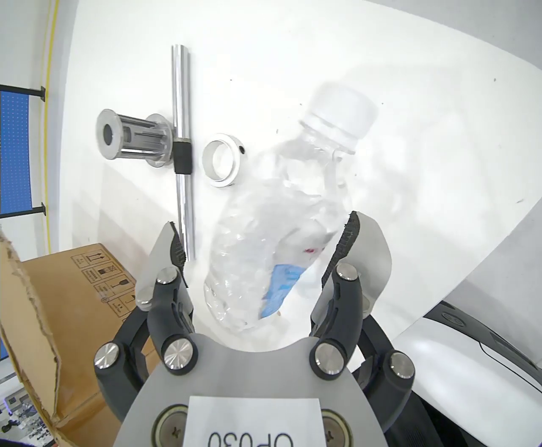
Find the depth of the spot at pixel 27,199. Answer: The spot at pixel 27,199 sits about 2356 millimetres away.
